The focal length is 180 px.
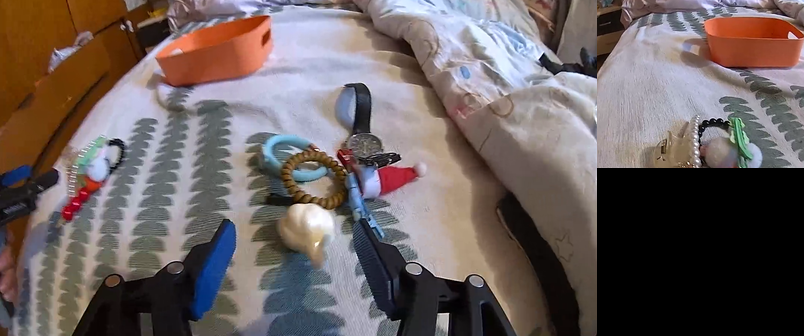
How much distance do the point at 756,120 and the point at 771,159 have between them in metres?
0.064

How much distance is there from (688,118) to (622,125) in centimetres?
8.7

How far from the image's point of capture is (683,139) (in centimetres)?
16.9

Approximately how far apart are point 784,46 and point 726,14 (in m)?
0.364

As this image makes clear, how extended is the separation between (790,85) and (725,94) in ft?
0.366

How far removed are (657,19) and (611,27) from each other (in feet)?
2.421

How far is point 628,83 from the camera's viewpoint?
29.5 cm

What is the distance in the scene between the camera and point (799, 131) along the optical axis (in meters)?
0.216

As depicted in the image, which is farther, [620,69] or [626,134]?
[620,69]

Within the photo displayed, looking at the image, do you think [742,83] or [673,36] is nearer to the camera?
[742,83]

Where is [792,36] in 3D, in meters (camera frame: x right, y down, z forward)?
(0.212, -0.120, 0.366)

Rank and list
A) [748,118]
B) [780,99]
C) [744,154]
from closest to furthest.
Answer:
[744,154], [748,118], [780,99]

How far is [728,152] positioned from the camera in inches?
5.93

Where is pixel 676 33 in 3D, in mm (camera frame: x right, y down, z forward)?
(-61, -141, 478)

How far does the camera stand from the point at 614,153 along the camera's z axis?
0.578ft

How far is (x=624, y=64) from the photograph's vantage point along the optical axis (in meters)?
0.367

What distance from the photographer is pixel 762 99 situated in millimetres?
269

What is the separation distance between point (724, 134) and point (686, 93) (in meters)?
0.089

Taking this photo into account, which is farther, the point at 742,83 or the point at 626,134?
the point at 742,83

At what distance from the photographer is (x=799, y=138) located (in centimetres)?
20.7

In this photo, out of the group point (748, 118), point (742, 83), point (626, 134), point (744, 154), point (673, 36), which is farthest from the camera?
point (673, 36)

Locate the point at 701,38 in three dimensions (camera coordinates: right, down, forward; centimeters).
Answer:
(0.4, -12.0, 45.6)

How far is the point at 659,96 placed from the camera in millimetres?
258
